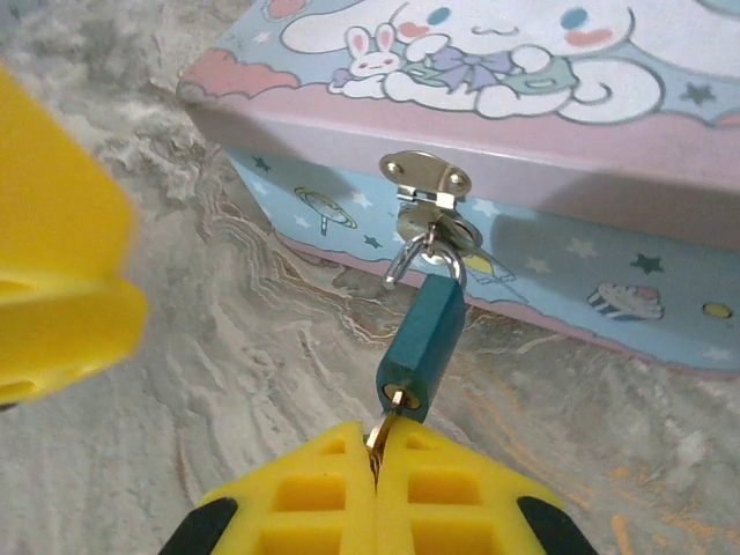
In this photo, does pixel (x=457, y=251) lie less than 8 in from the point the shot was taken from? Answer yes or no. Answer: Yes
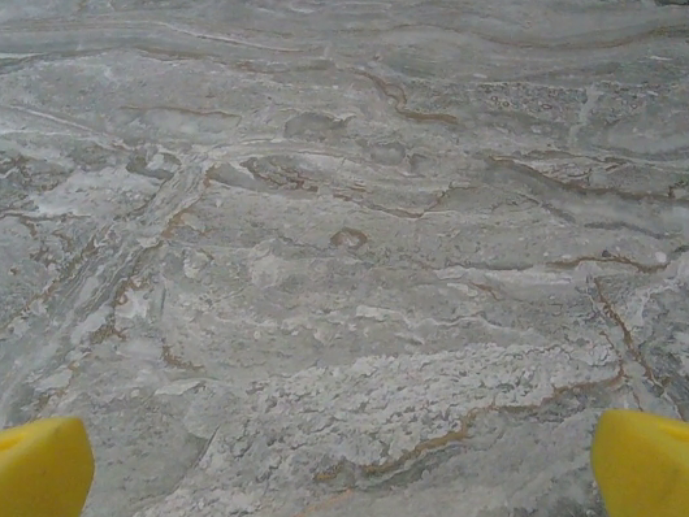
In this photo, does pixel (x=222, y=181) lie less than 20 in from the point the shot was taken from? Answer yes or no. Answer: Yes
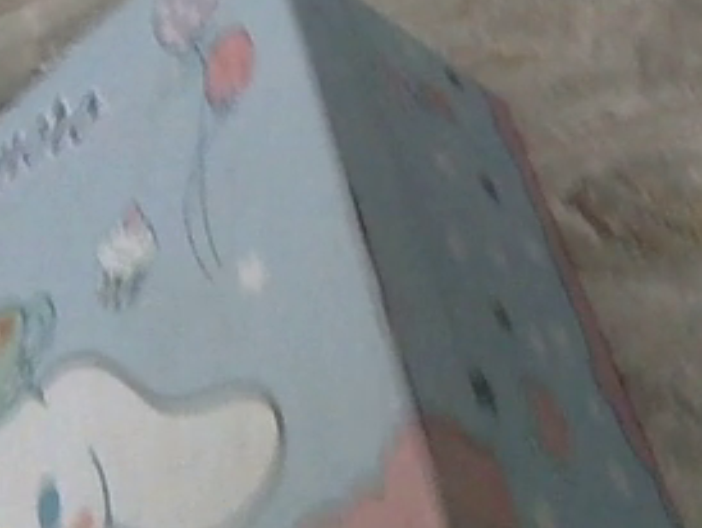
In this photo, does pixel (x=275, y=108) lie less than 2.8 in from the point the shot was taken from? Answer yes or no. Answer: No
